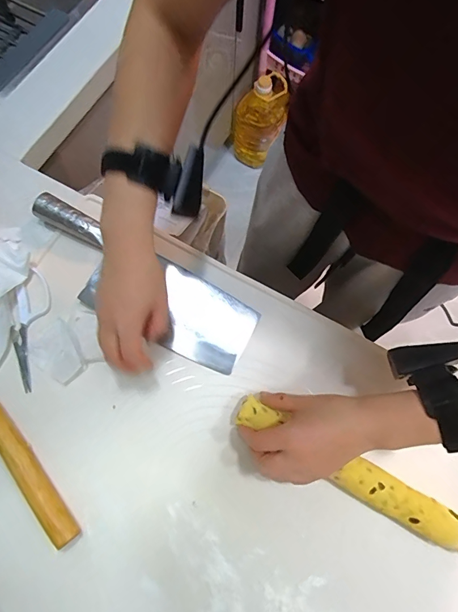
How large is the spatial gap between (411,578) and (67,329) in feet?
1.53

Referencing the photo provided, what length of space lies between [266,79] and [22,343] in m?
1.15

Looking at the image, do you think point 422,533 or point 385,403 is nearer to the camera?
point 385,403

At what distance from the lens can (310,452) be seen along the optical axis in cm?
37.9

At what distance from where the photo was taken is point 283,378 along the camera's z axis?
465 millimetres

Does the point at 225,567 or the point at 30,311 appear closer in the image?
the point at 225,567

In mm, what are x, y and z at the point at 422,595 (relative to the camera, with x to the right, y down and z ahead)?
(199, 297, 409)

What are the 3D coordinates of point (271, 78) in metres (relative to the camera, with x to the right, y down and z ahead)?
(0.142, -0.763, 1.257)

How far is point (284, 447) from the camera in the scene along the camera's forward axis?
1.269 ft

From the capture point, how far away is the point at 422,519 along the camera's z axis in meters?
0.41

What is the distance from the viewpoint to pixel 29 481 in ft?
1.34

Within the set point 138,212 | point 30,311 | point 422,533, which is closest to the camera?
point 138,212

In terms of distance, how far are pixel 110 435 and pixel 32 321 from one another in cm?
17.0

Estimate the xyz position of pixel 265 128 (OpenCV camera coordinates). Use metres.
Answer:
(0.127, -0.614, 1.306)

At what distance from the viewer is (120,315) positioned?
37.1 cm

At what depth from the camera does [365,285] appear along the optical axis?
0.51 meters

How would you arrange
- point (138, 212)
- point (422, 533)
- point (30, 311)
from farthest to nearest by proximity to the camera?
point (30, 311)
point (422, 533)
point (138, 212)

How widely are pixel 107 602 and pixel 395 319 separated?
1.509 feet

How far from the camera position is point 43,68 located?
60.9cm

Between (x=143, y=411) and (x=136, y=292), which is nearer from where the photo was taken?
(x=136, y=292)

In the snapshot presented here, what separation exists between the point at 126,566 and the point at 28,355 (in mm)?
258

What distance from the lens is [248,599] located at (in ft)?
1.35

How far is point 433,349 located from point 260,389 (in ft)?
0.63
